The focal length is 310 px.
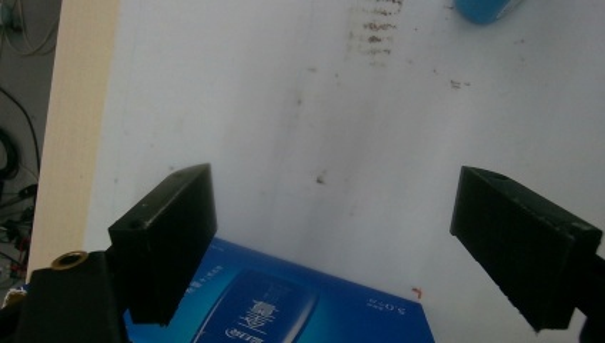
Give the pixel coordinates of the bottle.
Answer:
(484, 6)

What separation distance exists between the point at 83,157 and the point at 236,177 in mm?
198

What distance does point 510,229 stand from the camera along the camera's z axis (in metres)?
0.079

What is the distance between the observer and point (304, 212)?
0.295m

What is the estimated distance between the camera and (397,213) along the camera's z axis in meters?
0.279

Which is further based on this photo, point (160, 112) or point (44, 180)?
point (44, 180)

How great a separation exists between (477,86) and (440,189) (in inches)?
3.62

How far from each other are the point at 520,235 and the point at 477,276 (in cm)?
23.1

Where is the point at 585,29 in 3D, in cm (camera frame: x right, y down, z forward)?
(22.3, -11.2, 24.3)

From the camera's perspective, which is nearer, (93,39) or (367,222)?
(367,222)

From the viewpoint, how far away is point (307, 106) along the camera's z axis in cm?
28.8

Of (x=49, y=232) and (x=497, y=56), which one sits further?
(x=49, y=232)

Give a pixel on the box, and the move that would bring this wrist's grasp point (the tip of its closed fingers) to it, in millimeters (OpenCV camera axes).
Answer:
[286,300], offset (-22, 88, 116)

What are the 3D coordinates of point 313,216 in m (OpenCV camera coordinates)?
(0.010, 0.042, 0.294)

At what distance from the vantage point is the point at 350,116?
28.1cm

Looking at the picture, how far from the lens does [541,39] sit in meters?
0.249

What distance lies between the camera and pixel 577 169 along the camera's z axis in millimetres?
251

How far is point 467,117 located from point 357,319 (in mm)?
188

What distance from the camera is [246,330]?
18.8 cm
